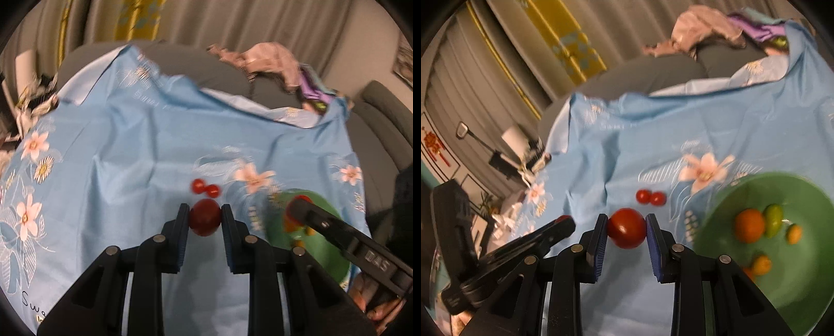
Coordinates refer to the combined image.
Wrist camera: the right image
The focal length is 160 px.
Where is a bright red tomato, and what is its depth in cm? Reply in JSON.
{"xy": [627, 229], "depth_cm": 10.6}
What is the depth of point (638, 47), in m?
0.70
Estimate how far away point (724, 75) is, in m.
0.35
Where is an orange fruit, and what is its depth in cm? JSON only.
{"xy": [749, 224], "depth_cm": 14.7}
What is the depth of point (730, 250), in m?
0.16
